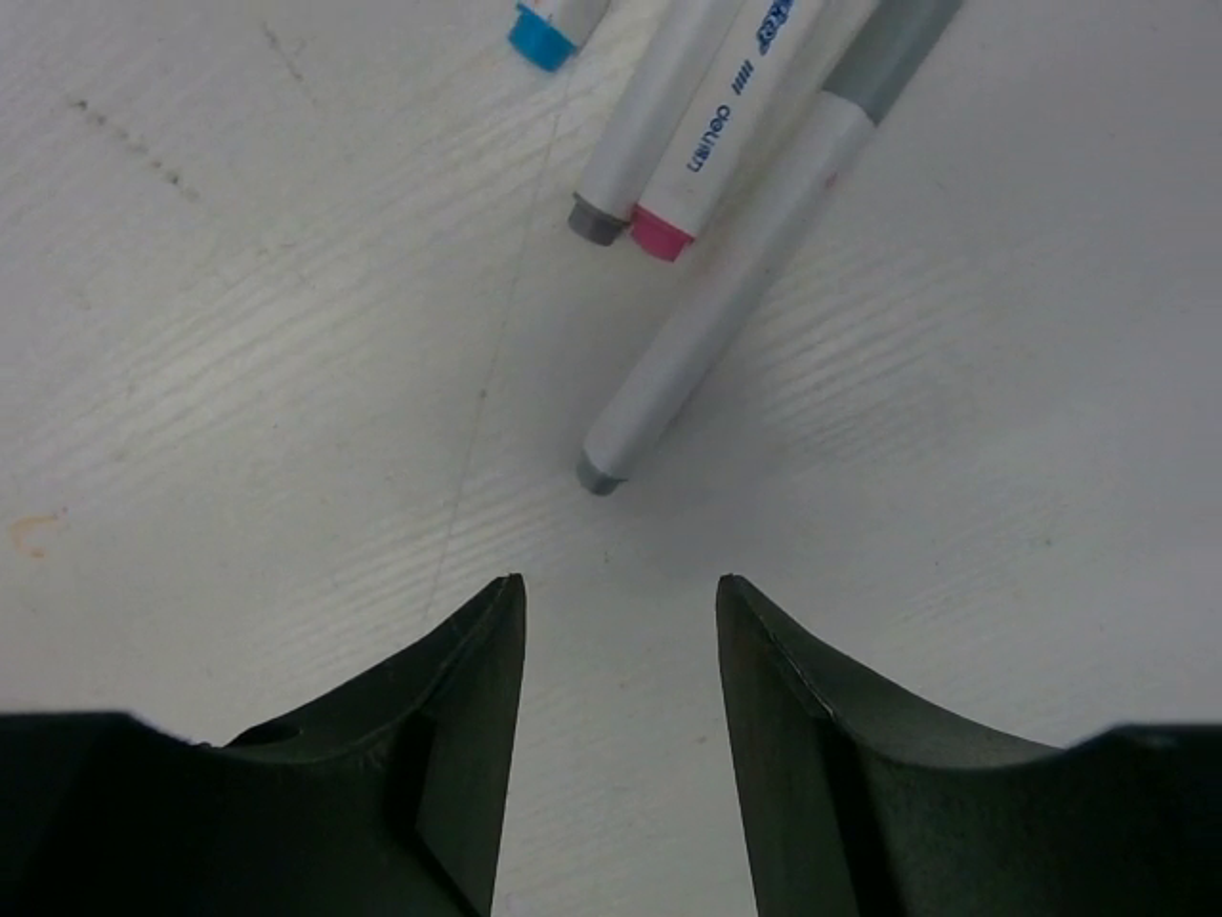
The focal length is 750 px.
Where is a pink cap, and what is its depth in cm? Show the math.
Pixel: (663, 239)
Edge pixels: (633, 223), (683, 251)
Size in pixels = √((683 - 633)² + (251 - 223)²) = 57 px
Real size ≈ 1.1 cm
Depth = focal length × real size / size in pixels = 750 × 1.1 / 57 = 14.5 cm
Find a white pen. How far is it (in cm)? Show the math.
Pixel: (902, 33)
Edge pixels: (737, 219), (791, 255)
Size in pixels = √((791 - 737)² + (255 - 219)²) = 65 px
Real size ≈ 1.3 cm
Depth = focal length × real size / size in pixels = 750 × 1.3 / 65 = 15.0 cm
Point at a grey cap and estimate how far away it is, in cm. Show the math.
Pixel: (592, 224)
Edge pixels: (571, 211), (616, 236)
Size in pixels = √((616 - 571)² + (236 - 211)²) = 51 px
Real size ≈ 1.0 cm
Depth = focal length × real size / size in pixels = 750 × 1.0 / 51 = 14.7 cm
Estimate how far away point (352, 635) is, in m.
0.198
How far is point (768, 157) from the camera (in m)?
0.148
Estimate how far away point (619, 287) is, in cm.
16.0
